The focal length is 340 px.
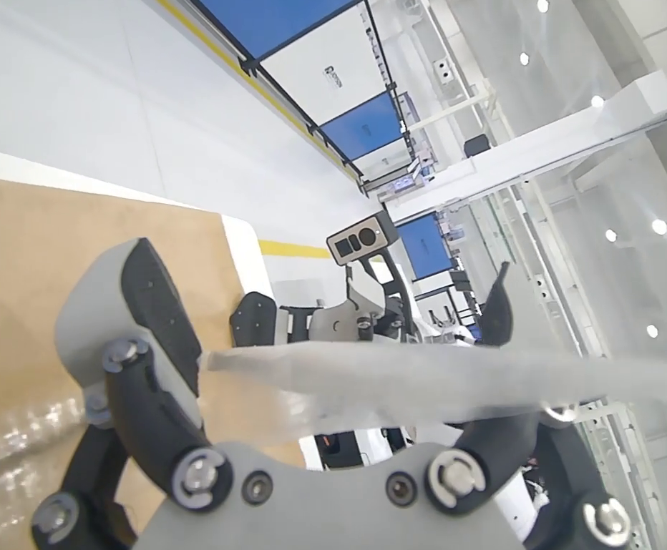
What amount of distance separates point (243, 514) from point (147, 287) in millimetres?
63

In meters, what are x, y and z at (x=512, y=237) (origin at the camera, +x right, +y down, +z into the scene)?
(3.293, -0.682, 6.256)

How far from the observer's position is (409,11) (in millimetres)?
5148

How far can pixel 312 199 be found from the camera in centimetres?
343.9

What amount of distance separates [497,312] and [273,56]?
135.91 inches

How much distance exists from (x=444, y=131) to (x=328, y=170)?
263.4 cm

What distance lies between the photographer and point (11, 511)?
0.390 ft

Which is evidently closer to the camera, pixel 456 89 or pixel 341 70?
pixel 341 70

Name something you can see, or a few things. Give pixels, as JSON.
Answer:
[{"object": "tape", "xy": [436, 370]}]

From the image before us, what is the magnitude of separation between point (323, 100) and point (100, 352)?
4208 mm

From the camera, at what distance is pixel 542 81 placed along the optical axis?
5.102m

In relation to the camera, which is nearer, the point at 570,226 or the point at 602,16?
the point at 602,16

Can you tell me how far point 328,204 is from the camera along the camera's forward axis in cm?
392.6

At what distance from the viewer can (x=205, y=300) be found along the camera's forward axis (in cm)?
25.1

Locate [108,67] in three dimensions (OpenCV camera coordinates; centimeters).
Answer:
(-98.5, -90.0, 136.8)

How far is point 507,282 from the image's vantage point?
0.345ft

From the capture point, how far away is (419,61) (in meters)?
5.433

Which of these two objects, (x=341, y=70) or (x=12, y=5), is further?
(x=341, y=70)
